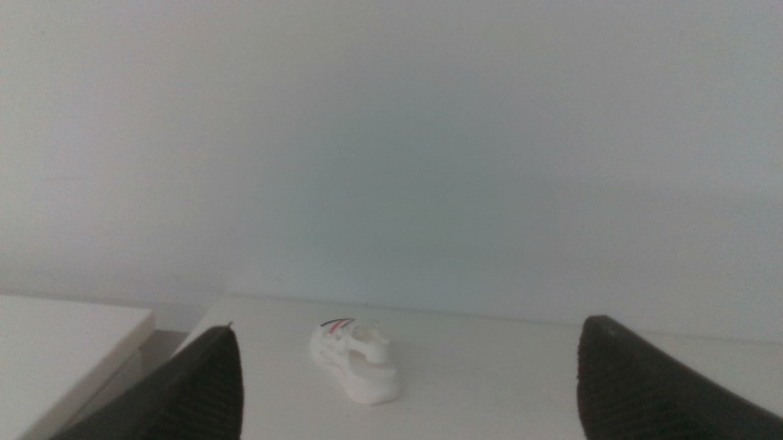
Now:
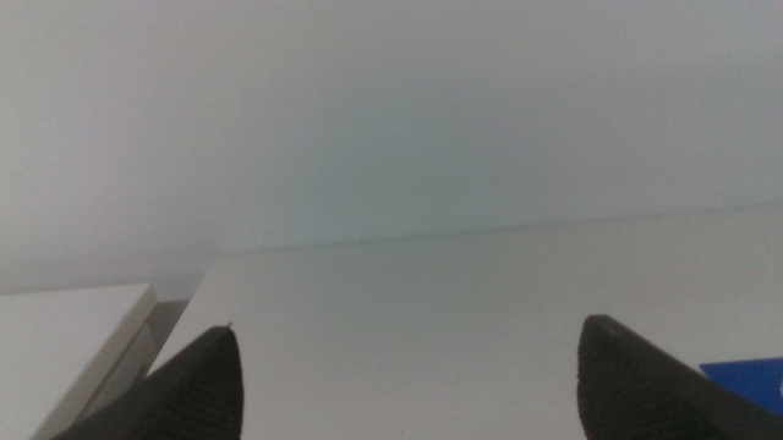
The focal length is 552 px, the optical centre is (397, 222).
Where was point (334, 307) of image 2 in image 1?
[330, 370]
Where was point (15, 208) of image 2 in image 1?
[39, 210]
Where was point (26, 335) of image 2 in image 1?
[22, 339]
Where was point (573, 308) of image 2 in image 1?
[566, 419]
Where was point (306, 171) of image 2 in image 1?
[327, 230]
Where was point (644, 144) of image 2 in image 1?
[654, 267]
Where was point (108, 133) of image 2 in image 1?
[147, 158]
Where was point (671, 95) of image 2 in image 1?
[687, 226]
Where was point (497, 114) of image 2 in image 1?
[520, 211]
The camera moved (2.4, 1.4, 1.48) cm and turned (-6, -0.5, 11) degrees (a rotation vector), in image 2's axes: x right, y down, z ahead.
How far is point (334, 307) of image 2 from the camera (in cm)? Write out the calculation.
Match in image 1: (330, 370)
Lens distortion: small
Corrected for the turn = (330, 370) rotated by (6, 0.5, -11) degrees = (360, 319)
Disparity in x = 360 - 334 = 26 px
Pixels from centre = 360 - 397 = -37 px
Depth = (focal length * move right - pixels from centre * move ahead) / disparity = (552 * 2.4 - (-37) * 1.48) / 26 = (1324.8 - (-54.76)) / 26 = 1379.56 / 26 = 53.1 cm
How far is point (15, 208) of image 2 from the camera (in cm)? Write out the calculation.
Match in image 1: (39, 210)
Lens distortion: small
Corrected for the turn = (39, 210) rotated by (6, 0.5, -11) degrees = (44, 221)
Disparity in x = 44 - 15 = 29 px
Pixels from centre = 44 - 397 = -353 px
Depth = (focal length * move right - pixels from centre * move ahead) / disparity = (552 * 2.4 - (-353) * 1.48) / 29 = (1324.8 - (-522.44)) / 29 = 1847.24 / 29 = 63.7 cm
